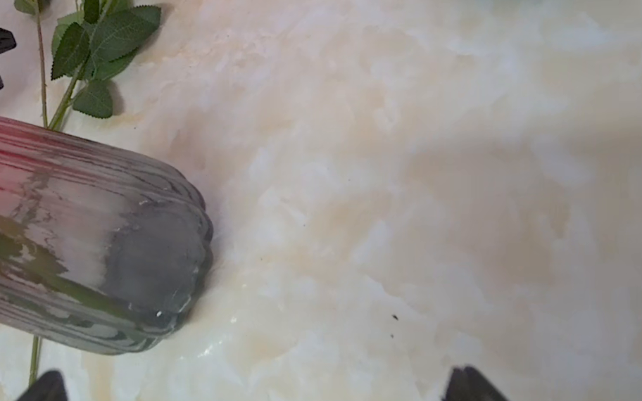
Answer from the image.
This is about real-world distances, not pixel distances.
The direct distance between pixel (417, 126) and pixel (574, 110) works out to 2.6 inches.
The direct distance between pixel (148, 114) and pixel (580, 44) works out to 10.6 inches.
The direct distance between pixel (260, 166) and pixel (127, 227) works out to 3.4 inches.
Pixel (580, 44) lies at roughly 8.9 inches from the camera.
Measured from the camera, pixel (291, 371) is 9.5 inches away.
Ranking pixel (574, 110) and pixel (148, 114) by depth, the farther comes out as pixel (148, 114).
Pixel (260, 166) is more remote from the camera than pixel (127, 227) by 2.2 inches.
